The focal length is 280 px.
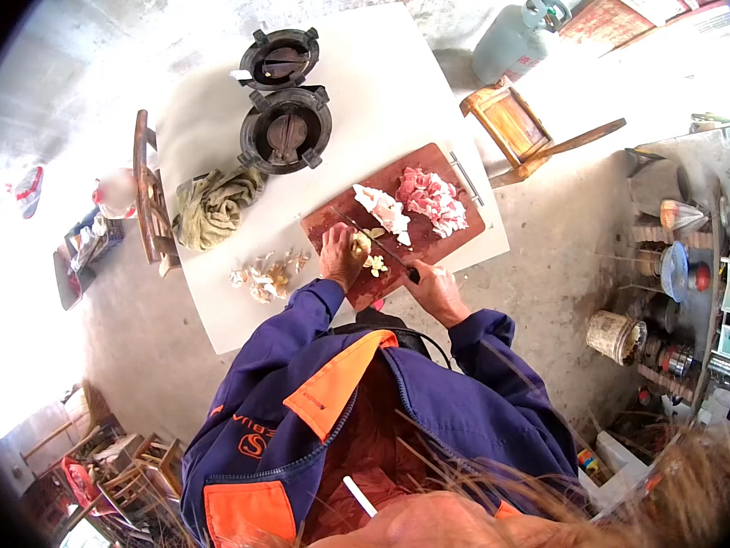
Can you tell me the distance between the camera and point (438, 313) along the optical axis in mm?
457

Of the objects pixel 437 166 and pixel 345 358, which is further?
pixel 437 166

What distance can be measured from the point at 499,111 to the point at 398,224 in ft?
2.63

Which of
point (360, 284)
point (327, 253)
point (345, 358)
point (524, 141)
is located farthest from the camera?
point (524, 141)

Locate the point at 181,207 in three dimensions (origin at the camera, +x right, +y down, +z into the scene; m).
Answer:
(-0.432, -0.152, 0.545)

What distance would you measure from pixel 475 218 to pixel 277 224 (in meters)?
0.45

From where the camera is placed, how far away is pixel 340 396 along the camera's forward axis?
0.20 m

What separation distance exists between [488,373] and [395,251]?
32.0 cm

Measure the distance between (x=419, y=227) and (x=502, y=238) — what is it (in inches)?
8.80

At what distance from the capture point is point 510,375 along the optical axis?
0.36 m

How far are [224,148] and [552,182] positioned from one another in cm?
160.0

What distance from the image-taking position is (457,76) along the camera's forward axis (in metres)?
1.18

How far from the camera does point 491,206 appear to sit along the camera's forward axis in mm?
620

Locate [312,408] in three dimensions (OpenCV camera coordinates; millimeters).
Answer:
(-40, 100, 190)

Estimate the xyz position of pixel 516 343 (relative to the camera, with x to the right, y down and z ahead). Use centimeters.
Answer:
(82.6, 38.9, 135.8)

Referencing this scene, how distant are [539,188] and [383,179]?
3.938 feet

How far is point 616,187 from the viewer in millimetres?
1290

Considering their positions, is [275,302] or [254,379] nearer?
[254,379]

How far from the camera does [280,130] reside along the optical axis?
541mm

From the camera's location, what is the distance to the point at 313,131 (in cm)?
55.1

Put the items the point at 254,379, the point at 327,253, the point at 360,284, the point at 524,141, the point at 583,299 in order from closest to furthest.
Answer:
the point at 254,379
the point at 327,253
the point at 360,284
the point at 524,141
the point at 583,299

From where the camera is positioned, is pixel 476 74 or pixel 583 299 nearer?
pixel 476 74

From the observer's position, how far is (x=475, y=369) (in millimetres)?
399
